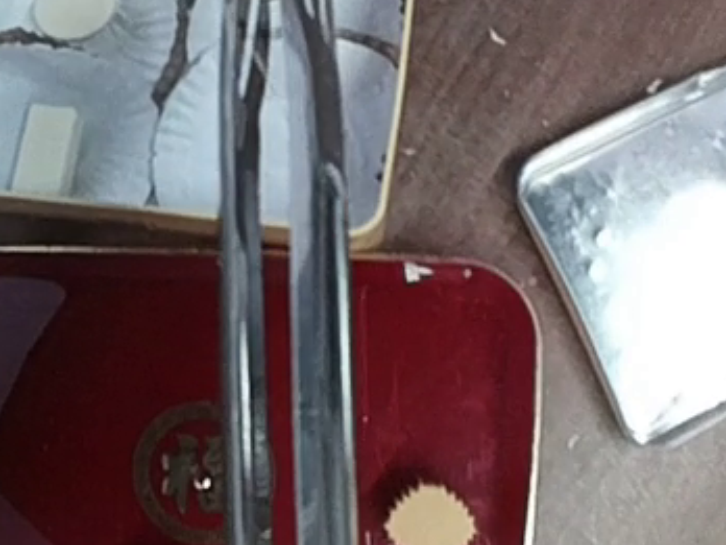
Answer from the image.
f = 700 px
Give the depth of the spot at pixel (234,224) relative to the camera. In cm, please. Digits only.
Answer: 9.6
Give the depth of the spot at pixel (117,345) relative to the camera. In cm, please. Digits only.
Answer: 25.6
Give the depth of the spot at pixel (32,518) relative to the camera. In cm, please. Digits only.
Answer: 24.7
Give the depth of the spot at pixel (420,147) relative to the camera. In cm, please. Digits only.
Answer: 26.7
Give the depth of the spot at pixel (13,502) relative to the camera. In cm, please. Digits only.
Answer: 24.8
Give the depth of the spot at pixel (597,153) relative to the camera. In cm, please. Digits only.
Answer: 26.3
